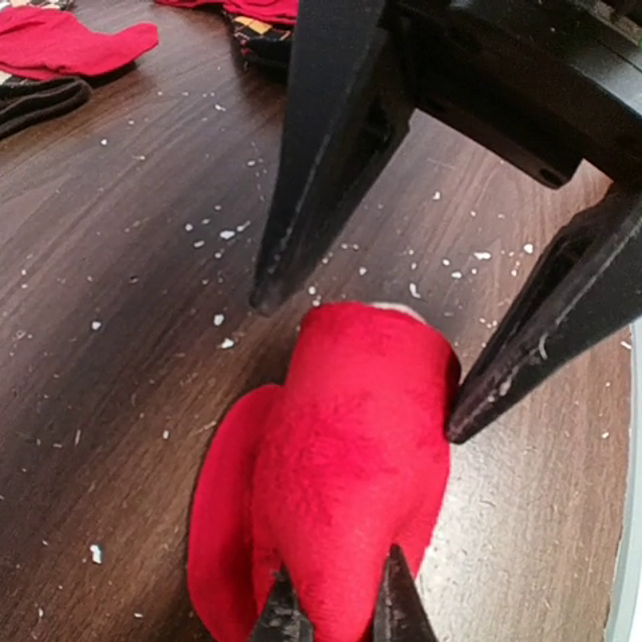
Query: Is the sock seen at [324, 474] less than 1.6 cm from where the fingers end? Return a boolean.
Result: False
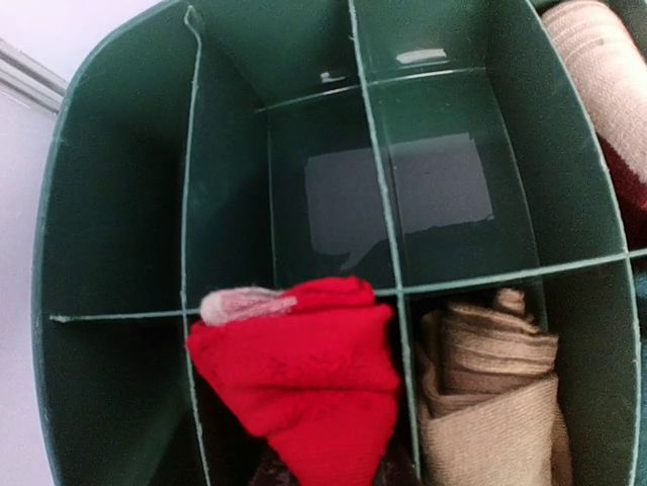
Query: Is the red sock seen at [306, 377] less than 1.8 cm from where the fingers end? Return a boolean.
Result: False
